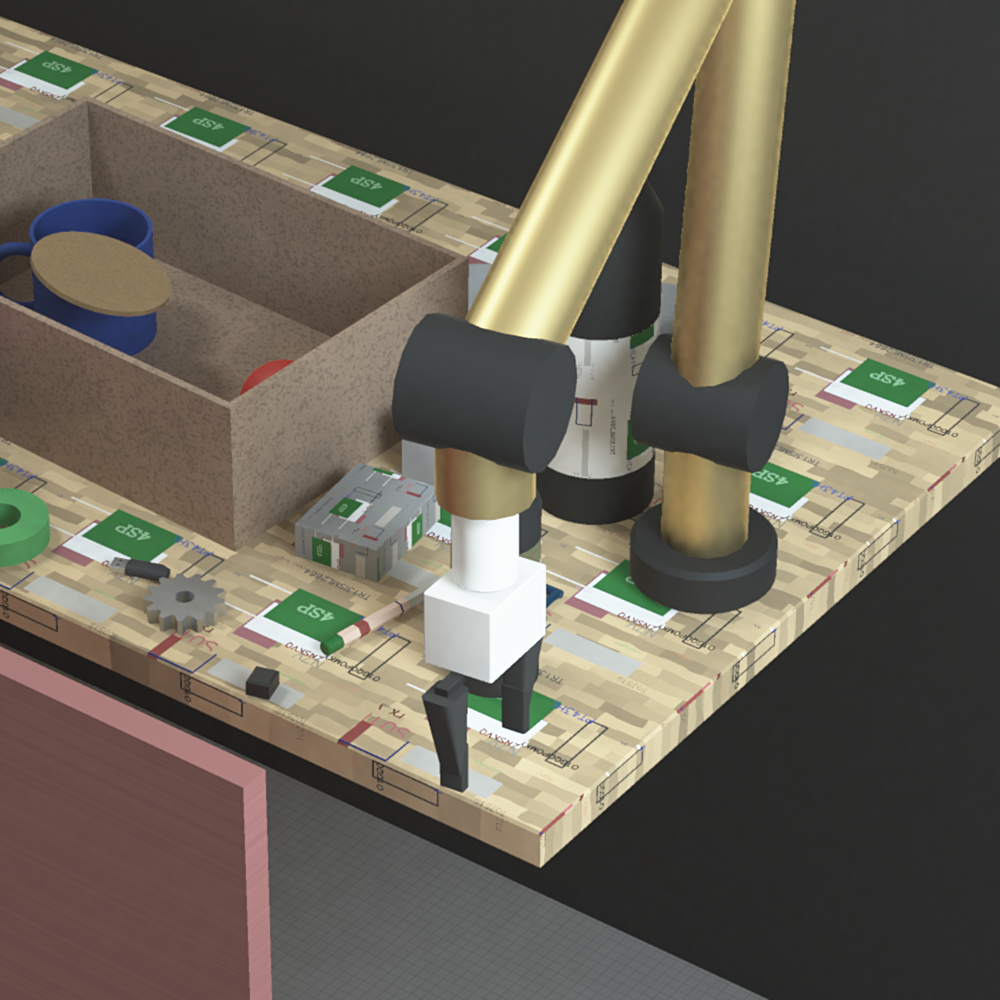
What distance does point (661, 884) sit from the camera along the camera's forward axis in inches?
148.44

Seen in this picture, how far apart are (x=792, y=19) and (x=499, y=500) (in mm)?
431

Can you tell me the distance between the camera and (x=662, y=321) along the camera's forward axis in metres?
3.100

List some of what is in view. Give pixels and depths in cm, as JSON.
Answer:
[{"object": "USB stick", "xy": [139, 568], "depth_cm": 292.2}, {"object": "pencil", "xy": [375, 620], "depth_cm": 287.3}]

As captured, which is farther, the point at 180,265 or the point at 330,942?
the point at 330,942

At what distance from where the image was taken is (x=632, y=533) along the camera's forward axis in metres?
2.921

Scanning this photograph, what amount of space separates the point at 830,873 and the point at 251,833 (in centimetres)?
133.6

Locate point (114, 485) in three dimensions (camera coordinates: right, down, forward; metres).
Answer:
(-0.276, -0.010, 3.009)

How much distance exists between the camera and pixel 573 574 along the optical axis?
293.6cm

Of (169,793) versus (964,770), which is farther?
(964,770)

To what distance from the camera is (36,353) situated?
2998 mm

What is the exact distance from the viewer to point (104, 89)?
11.494ft

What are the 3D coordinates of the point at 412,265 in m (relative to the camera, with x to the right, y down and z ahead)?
(-0.064, -0.172, 3.088)

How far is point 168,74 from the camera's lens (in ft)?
12.009

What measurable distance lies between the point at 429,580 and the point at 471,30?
26.04 inches

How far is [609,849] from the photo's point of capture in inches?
149.21

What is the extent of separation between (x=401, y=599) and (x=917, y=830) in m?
0.805

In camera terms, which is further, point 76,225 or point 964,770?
point 964,770
